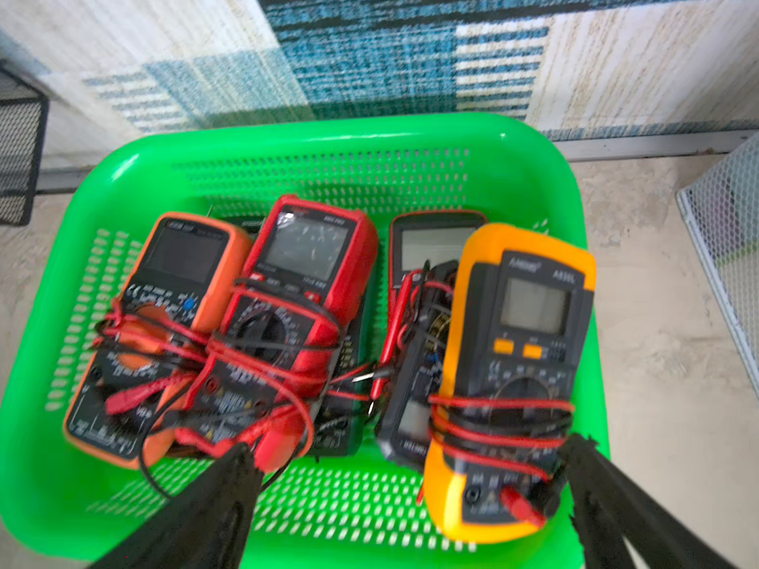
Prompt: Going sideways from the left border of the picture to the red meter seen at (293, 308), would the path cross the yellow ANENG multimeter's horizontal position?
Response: no

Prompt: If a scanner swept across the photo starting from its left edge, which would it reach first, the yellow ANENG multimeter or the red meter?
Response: the red meter

